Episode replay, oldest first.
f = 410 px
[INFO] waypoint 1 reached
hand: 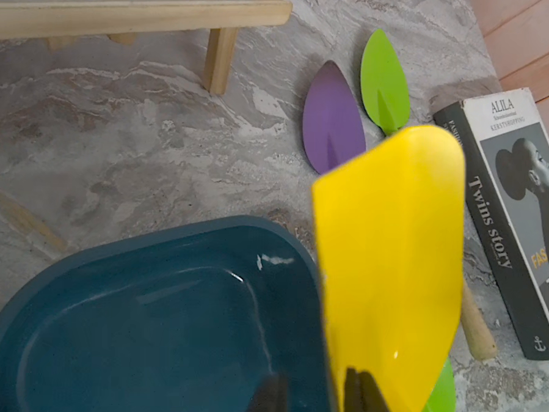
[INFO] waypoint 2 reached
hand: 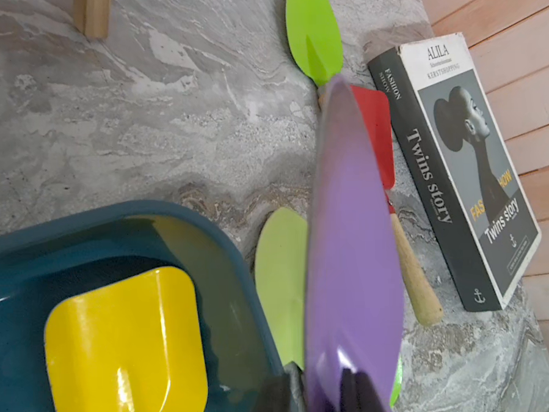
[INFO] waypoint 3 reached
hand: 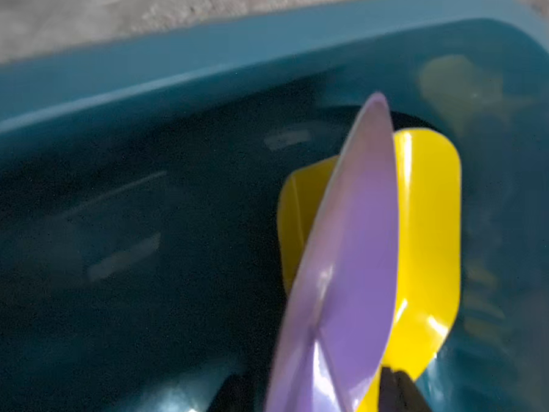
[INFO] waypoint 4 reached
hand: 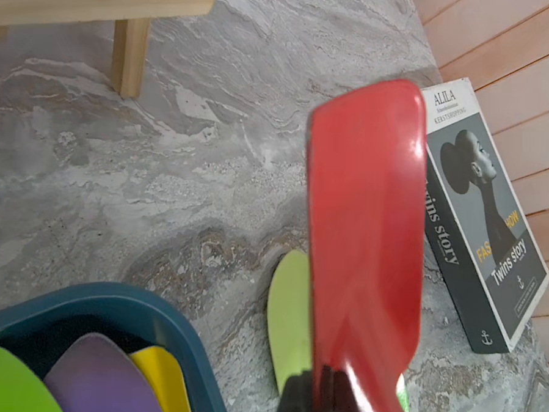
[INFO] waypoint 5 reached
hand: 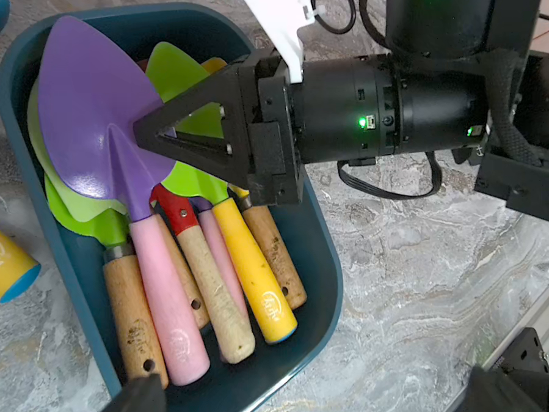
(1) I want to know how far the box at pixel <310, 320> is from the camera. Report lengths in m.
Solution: 0.311 m from the camera.
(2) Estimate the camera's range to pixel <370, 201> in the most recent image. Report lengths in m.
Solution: 0.422 m, roughly.
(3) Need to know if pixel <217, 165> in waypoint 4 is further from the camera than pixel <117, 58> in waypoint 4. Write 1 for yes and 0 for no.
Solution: 1
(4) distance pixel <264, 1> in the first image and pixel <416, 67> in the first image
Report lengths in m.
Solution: My estimate is 0.282 m.
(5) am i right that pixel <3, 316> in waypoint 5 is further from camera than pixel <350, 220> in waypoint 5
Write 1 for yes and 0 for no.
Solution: 0
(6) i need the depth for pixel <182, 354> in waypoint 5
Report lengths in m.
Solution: Somewhere near 0.256 m.
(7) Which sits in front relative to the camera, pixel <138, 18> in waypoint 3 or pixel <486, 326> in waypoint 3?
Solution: The closer one is pixel <138, 18> in waypoint 3.
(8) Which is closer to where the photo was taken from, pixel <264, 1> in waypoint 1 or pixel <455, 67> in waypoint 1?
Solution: The nearer one is pixel <264, 1> in waypoint 1.
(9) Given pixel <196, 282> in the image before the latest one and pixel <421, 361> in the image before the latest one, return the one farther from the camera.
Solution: Pixel <421, 361> in the image before the latest one.
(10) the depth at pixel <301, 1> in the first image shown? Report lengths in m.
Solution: About 0.386 m from the camera.
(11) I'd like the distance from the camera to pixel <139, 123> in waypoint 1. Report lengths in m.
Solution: It's about 0.283 m away.
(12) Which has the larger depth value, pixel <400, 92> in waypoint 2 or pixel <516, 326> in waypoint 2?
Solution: I'd go with pixel <516, 326> in waypoint 2.
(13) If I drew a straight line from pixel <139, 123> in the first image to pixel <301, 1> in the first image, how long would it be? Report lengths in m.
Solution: It's about 0.207 m.
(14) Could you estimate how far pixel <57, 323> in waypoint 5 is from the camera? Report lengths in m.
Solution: Depth: 0.277 m.
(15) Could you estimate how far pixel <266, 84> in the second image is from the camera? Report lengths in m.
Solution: It's 0.320 m away.
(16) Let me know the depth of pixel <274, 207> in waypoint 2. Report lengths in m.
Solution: Somewhere near 0.303 m.
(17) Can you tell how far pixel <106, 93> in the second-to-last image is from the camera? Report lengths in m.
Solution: 0.263 m or so.
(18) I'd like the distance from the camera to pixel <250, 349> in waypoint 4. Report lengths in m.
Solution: About 0.289 m from the camera.
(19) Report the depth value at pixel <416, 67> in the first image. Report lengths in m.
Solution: Approximately 0.460 m.
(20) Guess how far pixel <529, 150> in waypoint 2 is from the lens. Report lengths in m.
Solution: Roughly 0.536 m from the viewpoint.
